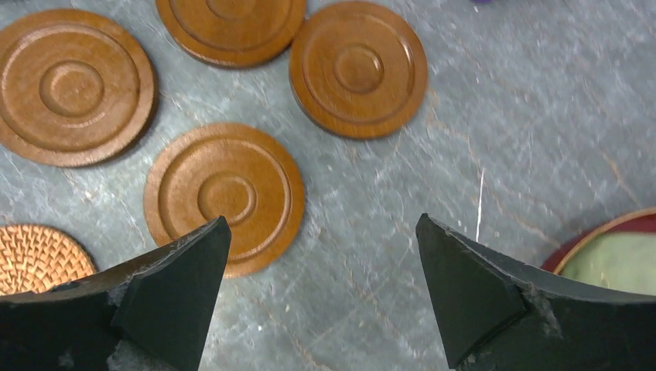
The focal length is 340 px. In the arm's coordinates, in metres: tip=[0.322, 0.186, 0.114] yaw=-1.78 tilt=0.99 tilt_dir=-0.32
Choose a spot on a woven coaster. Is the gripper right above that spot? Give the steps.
Woven coaster: pixel (44, 259)
Where the gripper would land: (301, 221)
Offset right in the image: about -0.171 m
Offset up in the image: about -0.026 m
Image right, in the arm's axes = (cos(yaw), sin(yaw)) = (cos(-1.78), sin(-1.78)) = (-0.208, -0.978)
Image up, in the arm's axes = (-sin(yaw), cos(yaw)) = (0.978, -0.208)
Move = offset right * image right + offset up * image up = -0.171 * (-0.208, -0.978) + (-0.026) * (0.978, -0.208) = (0.010, 0.173) m
Target = tip + move = (0.322, 0.186) + (0.010, 0.173) = (0.332, 0.359) m
Distance to move = sqrt(0.010^2 + 0.173^2) = 0.173 m
Lined up (within 0.02 m)? 0.173 >= 0.02, so no
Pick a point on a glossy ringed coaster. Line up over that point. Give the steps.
Glossy ringed coaster: pixel (224, 173)
Where the gripper would land: (301, 221)
Offset right in the image: about -0.055 m
Offset up in the image: about 0.034 m
Image right, in the arm's axes = (cos(yaw), sin(yaw)) = (cos(-1.78), sin(-1.78)) = (-0.208, -0.978)
Image up, in the arm's axes = (-sin(yaw), cos(yaw)) = (0.978, -0.208)
Move = offset right * image right + offset up * image up = -0.055 * (-0.208, -0.978) + 0.034 * (0.978, -0.208) = (0.045, 0.047) m
Target = tip + move = (0.322, 0.186) + (0.045, 0.047) = (0.367, 0.233) m
Distance to move = sqrt(0.045^2 + 0.047^2) = 0.065 m
Lined up before moving (within 0.02 m)? 0.065 >= 0.02, so no
